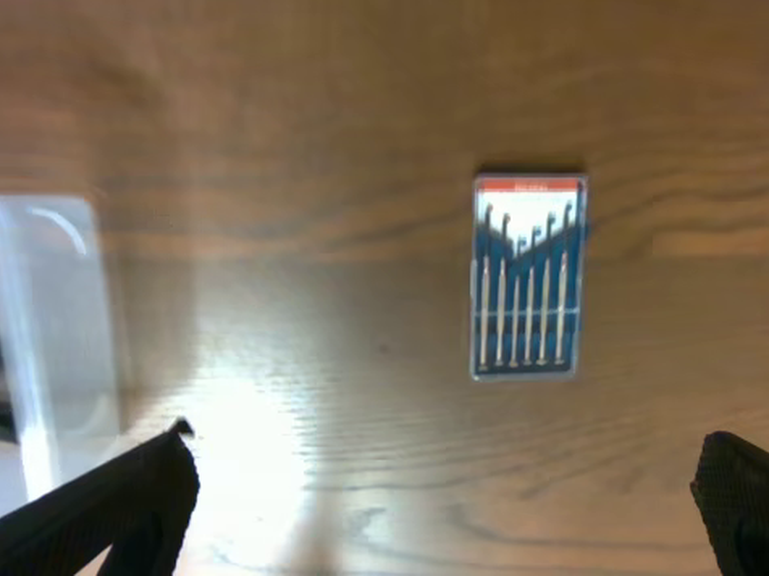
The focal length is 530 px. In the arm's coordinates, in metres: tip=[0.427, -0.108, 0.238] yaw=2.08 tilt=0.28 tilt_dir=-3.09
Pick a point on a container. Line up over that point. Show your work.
Container: pixel (16, 275)
Spot straight below the gripper: (394, 270)
Offset right in the image ≈ -0.227 m
Offset up in the image ≈ 0.000 m
Image right, in the arm's axes = (cos(yaw), sin(yaw)) = (cos(2.08), sin(2.08)) = (-0.487, 0.873)
Image up, in the arm's axes = (-sin(yaw), cos(yaw)) = (-0.873, -0.487)
Move = offset right · image right + offset up · image up = -0.227 · (-0.487, 0.873) + 0.000 · (-0.873, -0.487) = (0.111, -0.198) m
New position = tip + move = (0.427, -0.108) + (0.111, -0.198) = (0.538, -0.306) m
Length of the move = √(0.111² + (-0.198)²) = 0.227 m
Lined up before moving (within 0.02 m)? 0.227 ≥ 0.02, so no
